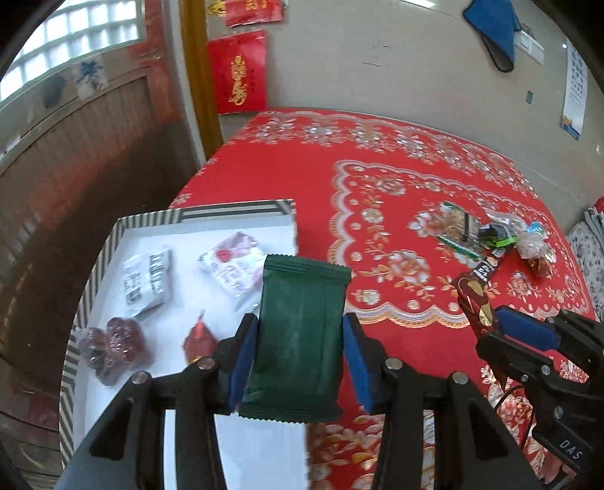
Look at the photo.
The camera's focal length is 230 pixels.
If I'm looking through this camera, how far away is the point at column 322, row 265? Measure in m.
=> around 0.132 meters
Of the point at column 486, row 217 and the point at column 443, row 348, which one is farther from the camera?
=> the point at column 486, row 217
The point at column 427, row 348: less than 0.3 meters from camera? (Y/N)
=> Y
